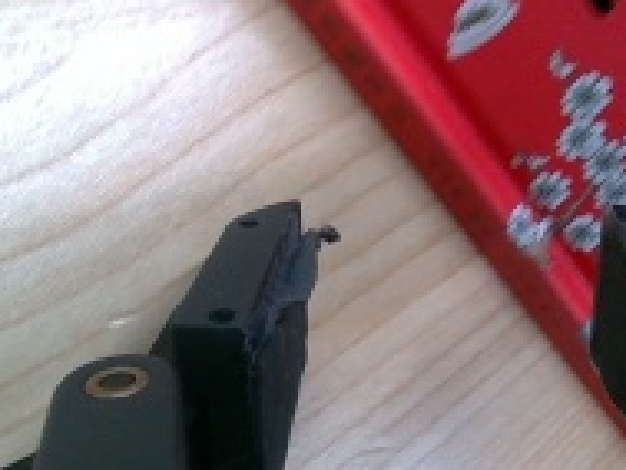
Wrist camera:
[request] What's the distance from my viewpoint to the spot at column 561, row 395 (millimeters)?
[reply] 137 millimeters
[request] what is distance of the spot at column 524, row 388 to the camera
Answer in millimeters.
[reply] 133 millimeters
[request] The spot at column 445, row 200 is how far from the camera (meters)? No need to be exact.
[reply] 0.13 meters
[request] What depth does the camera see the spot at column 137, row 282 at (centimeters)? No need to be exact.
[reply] 10 centimeters
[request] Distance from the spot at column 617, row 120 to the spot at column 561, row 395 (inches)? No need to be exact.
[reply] 2 inches
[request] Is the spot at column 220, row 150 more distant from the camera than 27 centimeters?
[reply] no
